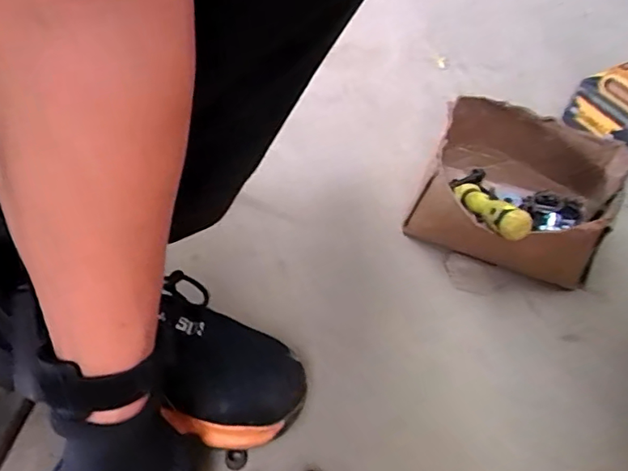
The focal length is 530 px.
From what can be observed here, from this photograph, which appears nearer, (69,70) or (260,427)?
(69,70)

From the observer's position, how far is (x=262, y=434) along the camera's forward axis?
1.330 ft

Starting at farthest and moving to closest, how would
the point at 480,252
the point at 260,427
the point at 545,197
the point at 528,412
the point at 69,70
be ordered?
1. the point at 545,197
2. the point at 480,252
3. the point at 528,412
4. the point at 260,427
5. the point at 69,70

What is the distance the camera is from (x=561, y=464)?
429 mm

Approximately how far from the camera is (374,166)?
26.75 inches

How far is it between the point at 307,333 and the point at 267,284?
0.07m

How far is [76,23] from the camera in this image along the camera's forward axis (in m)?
0.19

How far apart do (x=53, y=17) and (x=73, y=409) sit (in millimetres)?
195

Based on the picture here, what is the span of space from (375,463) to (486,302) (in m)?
0.20

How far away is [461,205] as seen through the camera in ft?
1.65

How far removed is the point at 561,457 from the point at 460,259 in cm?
20.2

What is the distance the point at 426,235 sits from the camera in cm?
55.6

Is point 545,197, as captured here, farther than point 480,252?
Yes

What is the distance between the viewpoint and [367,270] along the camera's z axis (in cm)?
55.2

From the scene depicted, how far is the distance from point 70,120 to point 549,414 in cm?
42.9

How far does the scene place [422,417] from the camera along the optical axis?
18.05 inches

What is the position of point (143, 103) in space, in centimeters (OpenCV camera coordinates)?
(-6.9, -5.4, 21.5)

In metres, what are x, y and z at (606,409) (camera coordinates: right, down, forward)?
(0.250, 0.149, 0.452)

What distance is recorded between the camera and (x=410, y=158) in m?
0.67

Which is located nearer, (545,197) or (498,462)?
(498,462)

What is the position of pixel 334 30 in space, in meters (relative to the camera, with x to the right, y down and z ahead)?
(0.012, -0.117, 0.301)

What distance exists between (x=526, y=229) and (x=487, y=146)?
0.560 feet

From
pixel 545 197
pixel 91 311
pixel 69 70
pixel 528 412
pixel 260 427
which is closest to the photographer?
pixel 69 70
